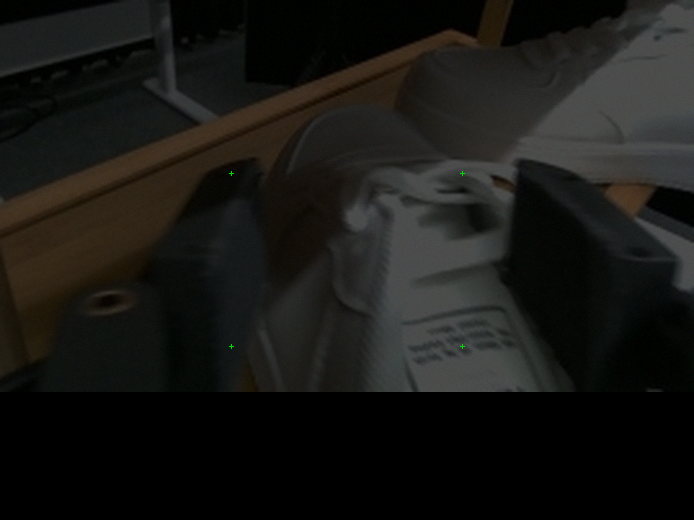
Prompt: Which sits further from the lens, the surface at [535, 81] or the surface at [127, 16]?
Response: Farther: the surface at [127, 16]

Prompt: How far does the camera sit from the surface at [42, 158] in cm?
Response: Its depth is about 175.4 centimeters.

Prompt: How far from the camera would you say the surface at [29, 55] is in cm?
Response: The depth is 165.3 centimeters.

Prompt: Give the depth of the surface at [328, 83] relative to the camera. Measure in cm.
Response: The surface at [328, 83] sits about 41.4 centimeters away.

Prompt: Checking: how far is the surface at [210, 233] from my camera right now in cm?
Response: About 7.8 centimeters.

